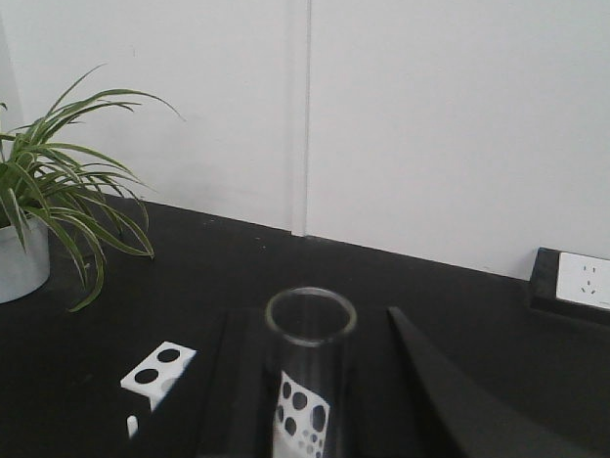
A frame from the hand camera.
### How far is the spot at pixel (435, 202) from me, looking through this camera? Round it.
Roughly 85 centimeters.

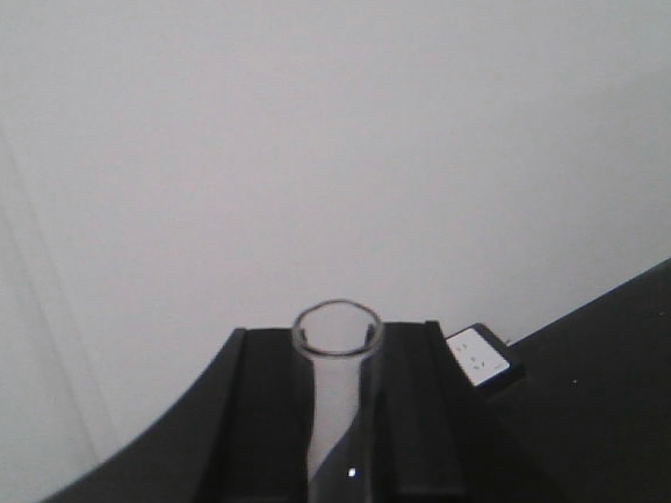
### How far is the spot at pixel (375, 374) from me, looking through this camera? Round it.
Roughly 10 centimeters.

